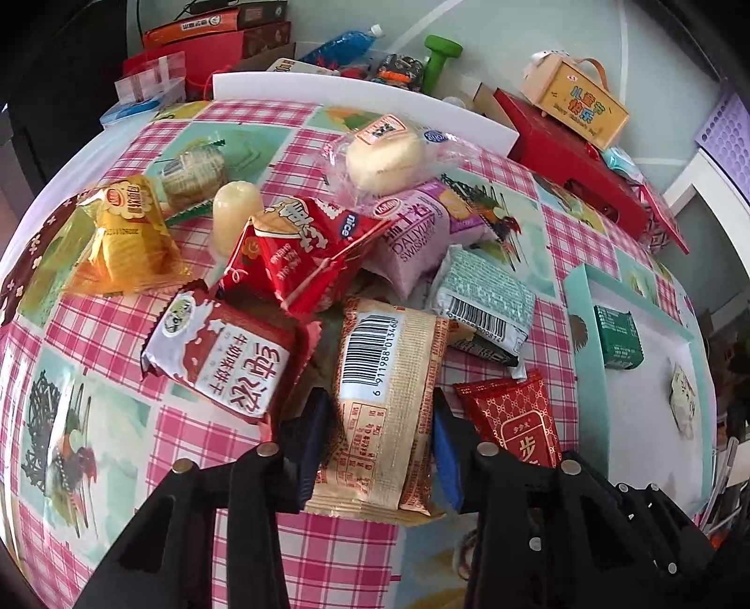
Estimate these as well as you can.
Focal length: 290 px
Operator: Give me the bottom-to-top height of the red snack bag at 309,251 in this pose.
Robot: I'd say 4.8 centimetres.
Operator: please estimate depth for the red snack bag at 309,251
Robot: Looks like 11.4 centimetres.
